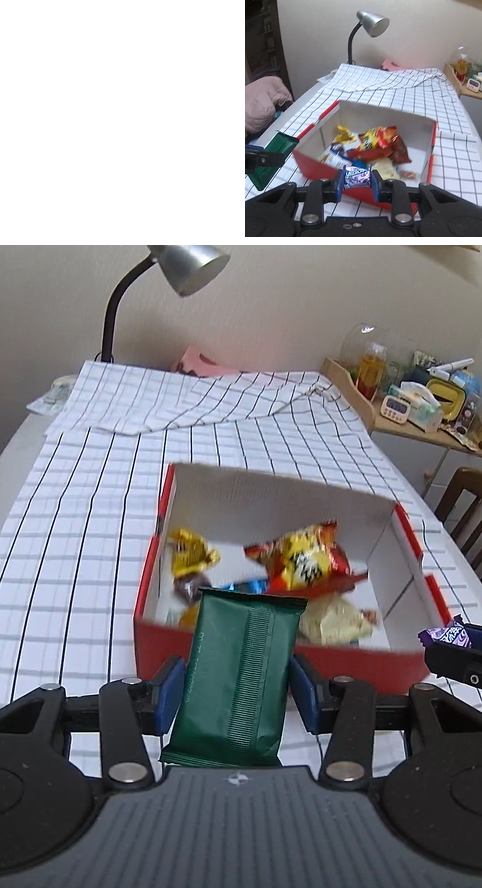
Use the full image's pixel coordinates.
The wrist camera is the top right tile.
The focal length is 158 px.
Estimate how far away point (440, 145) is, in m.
0.438
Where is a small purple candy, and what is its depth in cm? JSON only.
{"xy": [357, 175], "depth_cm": 14.7}
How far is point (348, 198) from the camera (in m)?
0.330
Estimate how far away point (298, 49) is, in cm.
107.1
